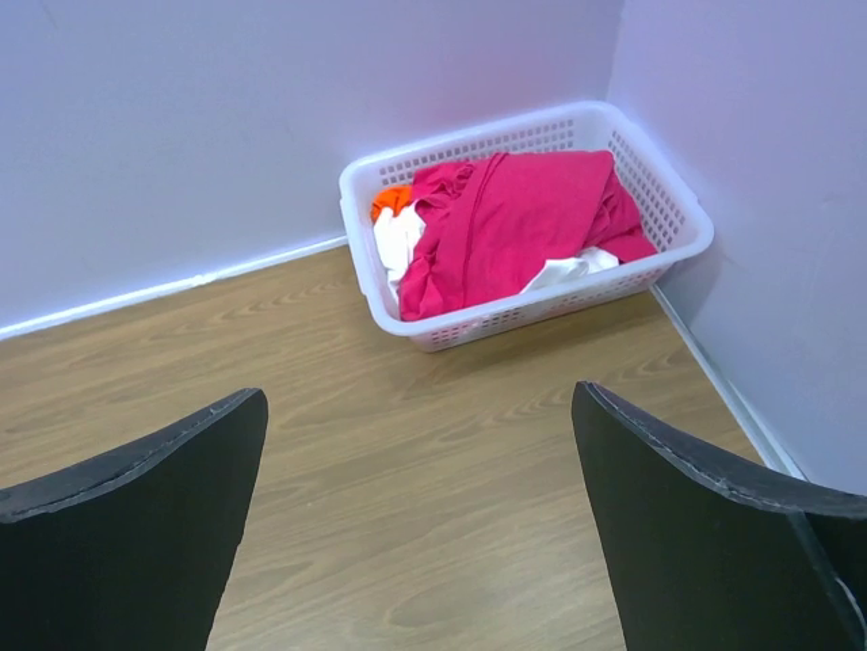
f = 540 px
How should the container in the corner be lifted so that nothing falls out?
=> Grip the rim, keep it level
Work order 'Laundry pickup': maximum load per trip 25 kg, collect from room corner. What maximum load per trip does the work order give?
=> The maximum load per trip is 25 kg.
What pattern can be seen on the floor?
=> Wood grain
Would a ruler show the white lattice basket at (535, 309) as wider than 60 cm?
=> nope
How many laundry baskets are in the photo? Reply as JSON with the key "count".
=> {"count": 1}
